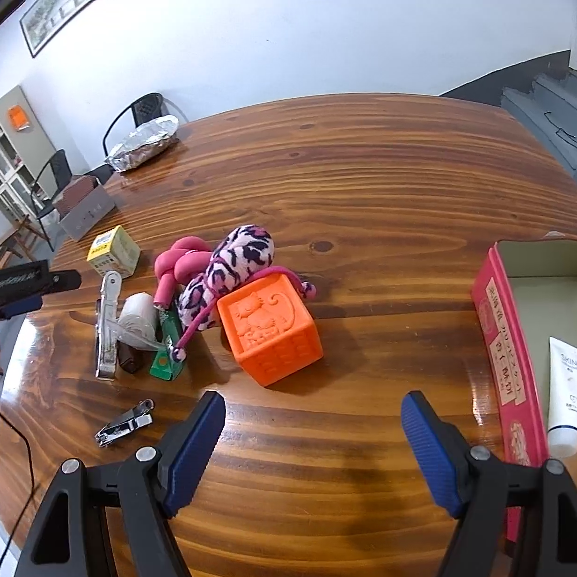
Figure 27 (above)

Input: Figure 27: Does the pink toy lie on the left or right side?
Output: Left
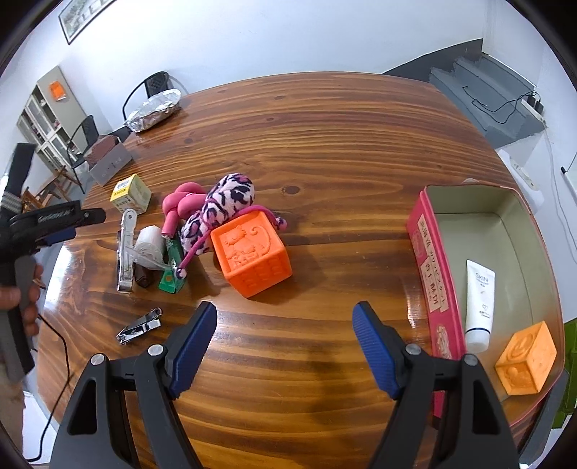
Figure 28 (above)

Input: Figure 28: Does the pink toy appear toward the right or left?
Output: Left
